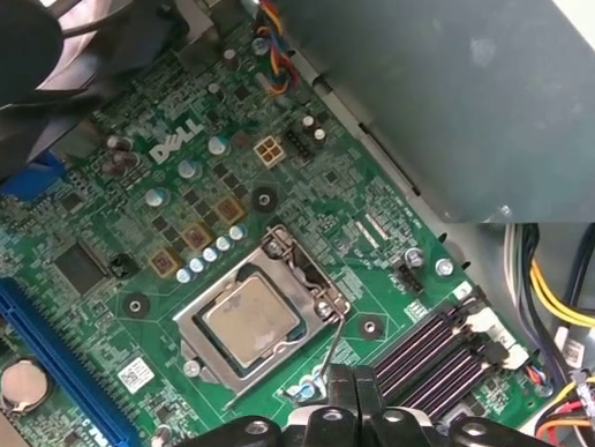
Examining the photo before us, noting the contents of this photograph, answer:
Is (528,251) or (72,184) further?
(72,184)

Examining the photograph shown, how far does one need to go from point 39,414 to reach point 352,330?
141 millimetres

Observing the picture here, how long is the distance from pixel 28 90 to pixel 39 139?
0.107 feet

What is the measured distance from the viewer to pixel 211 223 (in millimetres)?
203

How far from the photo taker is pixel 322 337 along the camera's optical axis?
20.3 cm

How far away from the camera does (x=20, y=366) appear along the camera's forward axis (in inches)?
7.82

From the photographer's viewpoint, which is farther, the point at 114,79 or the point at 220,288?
the point at 220,288

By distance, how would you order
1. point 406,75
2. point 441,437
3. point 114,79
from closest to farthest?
1. point 441,437
2. point 406,75
3. point 114,79

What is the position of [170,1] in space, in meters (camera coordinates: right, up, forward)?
(-0.038, 0.066, 0.135)

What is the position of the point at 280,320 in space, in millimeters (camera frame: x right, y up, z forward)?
(-7, -41, 197)

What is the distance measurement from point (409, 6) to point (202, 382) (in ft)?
0.56

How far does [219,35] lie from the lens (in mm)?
195

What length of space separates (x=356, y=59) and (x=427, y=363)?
0.13m

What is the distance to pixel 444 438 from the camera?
9.8cm

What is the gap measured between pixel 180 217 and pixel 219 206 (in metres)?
0.02

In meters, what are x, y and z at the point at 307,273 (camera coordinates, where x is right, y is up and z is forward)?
(0.005, -0.022, 0.201)

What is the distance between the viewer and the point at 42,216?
20.5 cm

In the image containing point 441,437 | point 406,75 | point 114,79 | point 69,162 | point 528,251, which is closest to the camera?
point 441,437

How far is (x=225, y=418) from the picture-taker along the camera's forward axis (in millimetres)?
204

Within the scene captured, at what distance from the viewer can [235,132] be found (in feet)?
0.67

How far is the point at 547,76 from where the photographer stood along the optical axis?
0.08 metres
